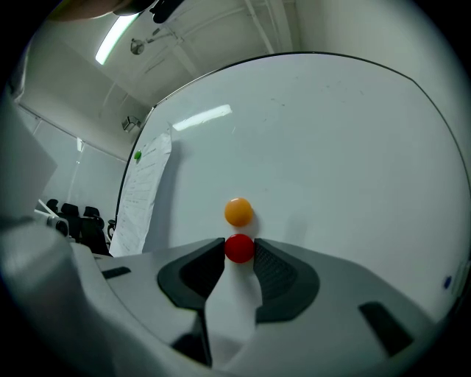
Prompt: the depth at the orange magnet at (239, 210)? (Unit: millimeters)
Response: 106 mm

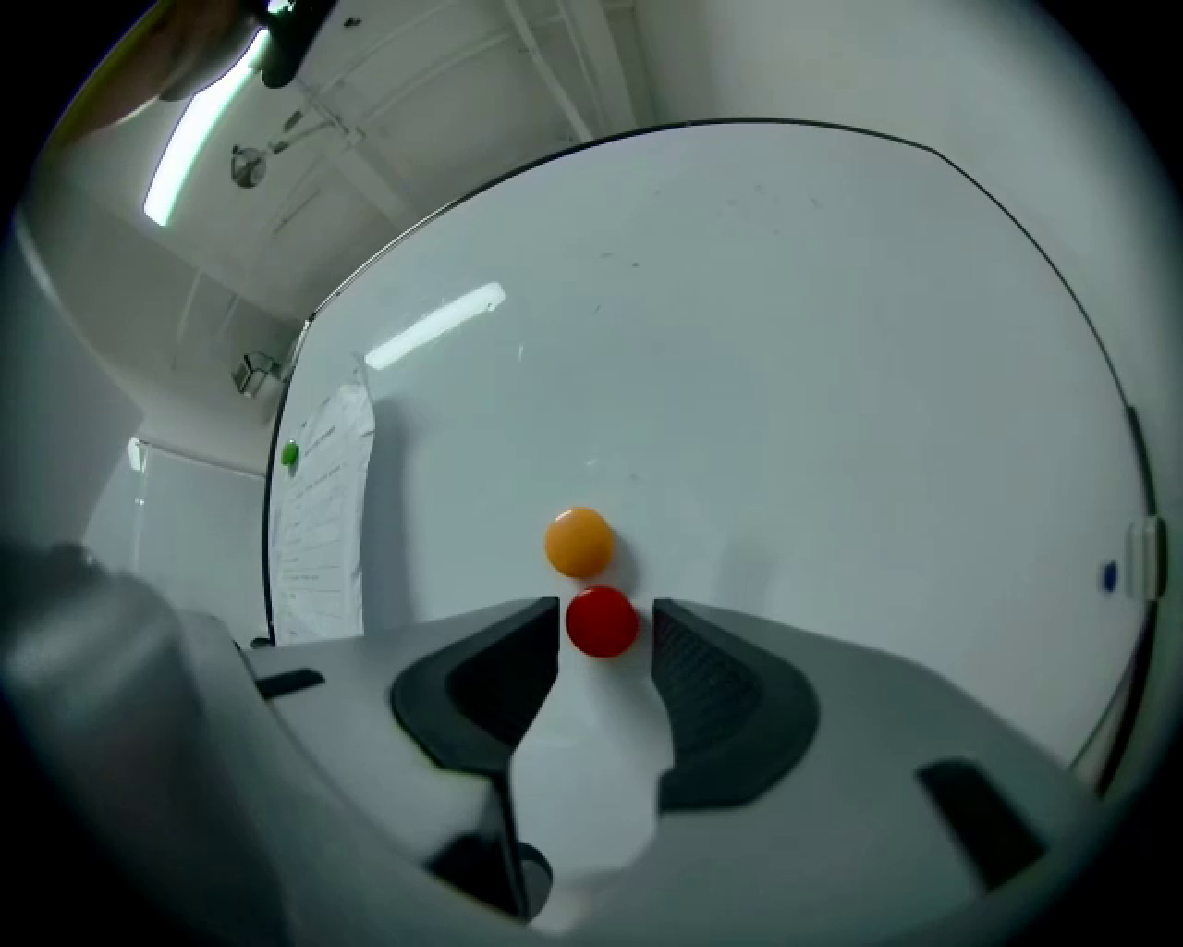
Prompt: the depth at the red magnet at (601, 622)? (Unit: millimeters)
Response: 102 mm

